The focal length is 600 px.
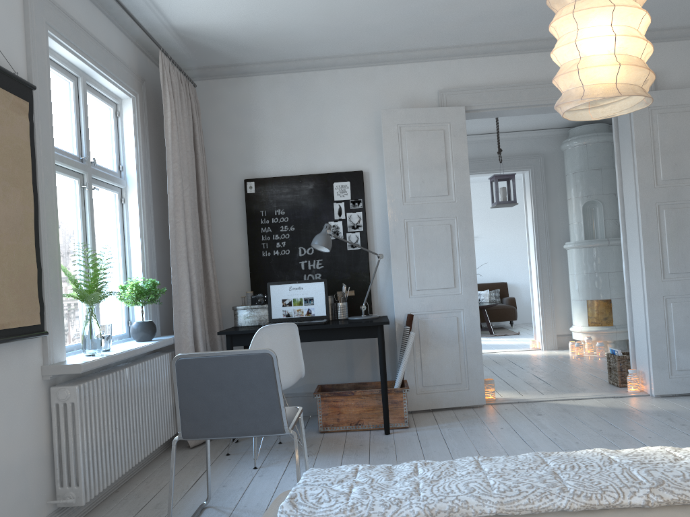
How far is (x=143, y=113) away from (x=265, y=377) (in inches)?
98.9

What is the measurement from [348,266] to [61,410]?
2481 mm

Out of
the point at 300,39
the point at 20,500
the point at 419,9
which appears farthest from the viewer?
the point at 300,39

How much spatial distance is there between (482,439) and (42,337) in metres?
2.56

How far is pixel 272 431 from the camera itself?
8.00 ft

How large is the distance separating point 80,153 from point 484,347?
20.4ft

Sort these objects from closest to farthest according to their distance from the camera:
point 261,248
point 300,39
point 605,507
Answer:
1. point 605,507
2. point 300,39
3. point 261,248

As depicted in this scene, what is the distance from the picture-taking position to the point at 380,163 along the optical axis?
4.76 m

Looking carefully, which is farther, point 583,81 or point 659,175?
point 659,175

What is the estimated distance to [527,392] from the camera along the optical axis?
5057 mm

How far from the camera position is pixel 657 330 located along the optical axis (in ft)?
14.9

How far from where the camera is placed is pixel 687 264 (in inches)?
179

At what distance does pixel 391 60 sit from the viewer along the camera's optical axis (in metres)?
4.74

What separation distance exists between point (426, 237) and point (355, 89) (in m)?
1.33

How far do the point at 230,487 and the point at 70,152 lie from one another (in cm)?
204

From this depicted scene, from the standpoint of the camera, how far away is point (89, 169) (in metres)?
3.44

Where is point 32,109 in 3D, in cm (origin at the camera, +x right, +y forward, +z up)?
(-140, 268, 72)

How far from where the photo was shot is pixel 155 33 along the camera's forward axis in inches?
161

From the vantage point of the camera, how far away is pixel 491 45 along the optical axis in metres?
4.65

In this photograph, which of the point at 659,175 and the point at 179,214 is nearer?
the point at 179,214

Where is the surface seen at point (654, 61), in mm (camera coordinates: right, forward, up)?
(2423, 4675, 1628)

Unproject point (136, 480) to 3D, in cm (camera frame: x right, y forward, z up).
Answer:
(-117, 337, -119)
